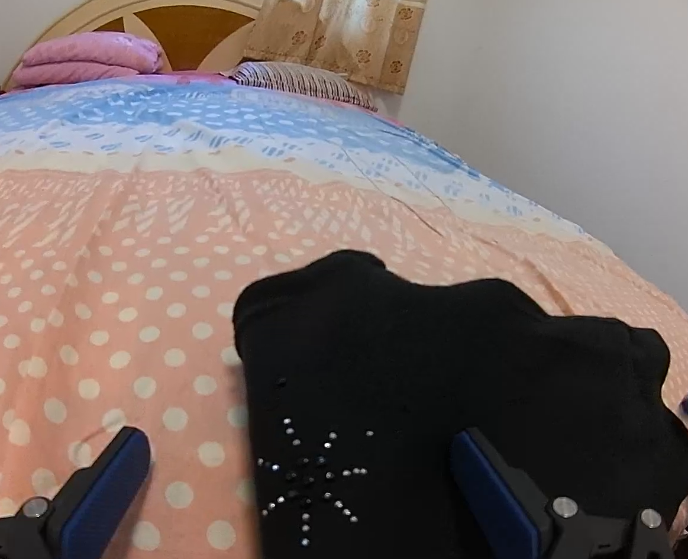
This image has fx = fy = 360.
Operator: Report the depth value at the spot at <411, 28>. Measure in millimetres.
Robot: Somewhere near 1639 millimetres.
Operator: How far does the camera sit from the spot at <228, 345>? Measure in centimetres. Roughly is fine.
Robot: The camera is 16 centimetres from the spot at <228, 345>.
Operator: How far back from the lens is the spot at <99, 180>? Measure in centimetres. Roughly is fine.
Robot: The spot at <99, 180> sits about 28 centimetres away.
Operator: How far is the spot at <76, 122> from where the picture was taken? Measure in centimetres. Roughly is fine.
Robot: It's roughly 43 centimetres from the lens.
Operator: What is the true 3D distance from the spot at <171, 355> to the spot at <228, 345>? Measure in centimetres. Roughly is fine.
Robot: 3 centimetres or so.
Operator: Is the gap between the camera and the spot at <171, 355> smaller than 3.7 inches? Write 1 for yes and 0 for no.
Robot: 0
